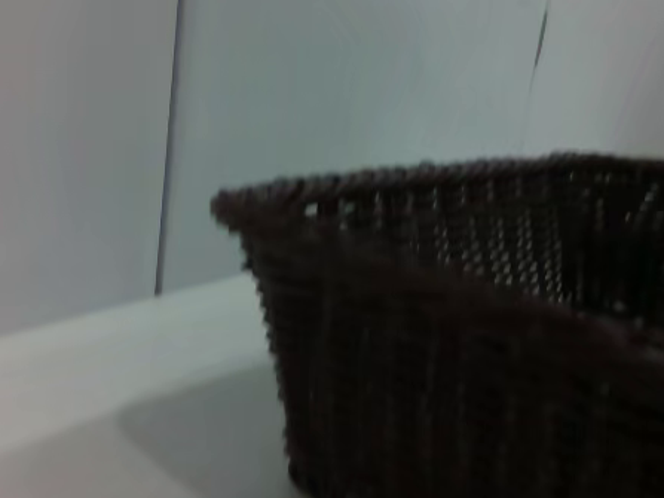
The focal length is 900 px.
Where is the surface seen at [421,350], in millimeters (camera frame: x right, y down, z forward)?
(28, 32, 294)

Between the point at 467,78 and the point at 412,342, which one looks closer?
the point at 412,342

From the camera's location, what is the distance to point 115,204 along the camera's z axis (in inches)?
19.18

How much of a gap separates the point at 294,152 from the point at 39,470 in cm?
28.3

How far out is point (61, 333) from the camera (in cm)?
48.0

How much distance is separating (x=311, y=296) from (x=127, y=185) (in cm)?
21.2

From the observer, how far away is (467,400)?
29.4 centimetres

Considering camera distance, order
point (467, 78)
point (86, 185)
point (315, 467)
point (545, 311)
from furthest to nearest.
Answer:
point (467, 78) > point (86, 185) > point (315, 467) > point (545, 311)

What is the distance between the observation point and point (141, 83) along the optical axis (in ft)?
1.549

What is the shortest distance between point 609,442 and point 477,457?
0.047m

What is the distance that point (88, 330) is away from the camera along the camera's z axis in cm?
48.9

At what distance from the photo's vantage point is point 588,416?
272mm

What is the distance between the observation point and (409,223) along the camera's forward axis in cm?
44.2

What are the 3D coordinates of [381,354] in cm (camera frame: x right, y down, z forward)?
(1.6, 3.5, 30.6)

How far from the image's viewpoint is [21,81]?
41.9 centimetres

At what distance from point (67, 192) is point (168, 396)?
120 mm

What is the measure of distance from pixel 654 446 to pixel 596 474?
0.074 ft

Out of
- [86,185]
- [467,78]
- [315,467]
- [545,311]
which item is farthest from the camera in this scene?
[467,78]

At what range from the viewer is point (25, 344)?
46.3 centimetres

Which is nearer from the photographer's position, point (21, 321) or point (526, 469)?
point (526, 469)

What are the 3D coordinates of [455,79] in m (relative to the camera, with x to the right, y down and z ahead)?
(0.093, -0.128, 0.687)

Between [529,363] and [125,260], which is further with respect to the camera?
[125,260]
